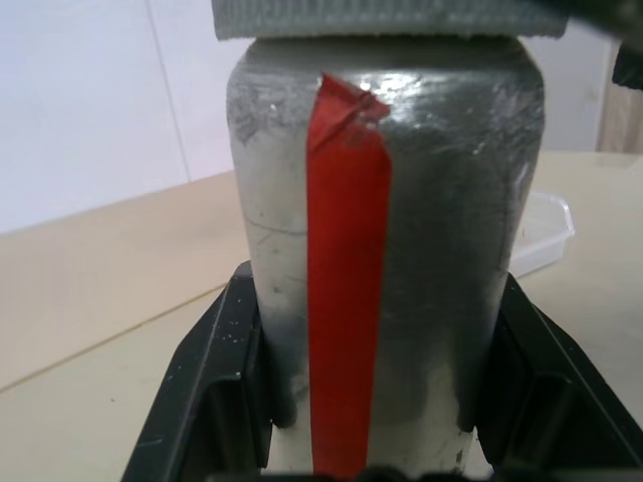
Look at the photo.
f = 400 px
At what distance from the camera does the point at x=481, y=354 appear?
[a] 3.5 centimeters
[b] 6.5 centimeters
b
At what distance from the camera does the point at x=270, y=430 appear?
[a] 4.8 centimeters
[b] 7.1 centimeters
b
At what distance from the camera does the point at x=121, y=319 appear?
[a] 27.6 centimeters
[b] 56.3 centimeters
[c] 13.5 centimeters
a
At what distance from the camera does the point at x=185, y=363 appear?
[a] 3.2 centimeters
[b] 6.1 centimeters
b
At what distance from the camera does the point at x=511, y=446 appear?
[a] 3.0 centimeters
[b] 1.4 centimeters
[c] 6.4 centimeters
c
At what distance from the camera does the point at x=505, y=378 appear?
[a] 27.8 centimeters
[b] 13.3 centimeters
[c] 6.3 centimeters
c
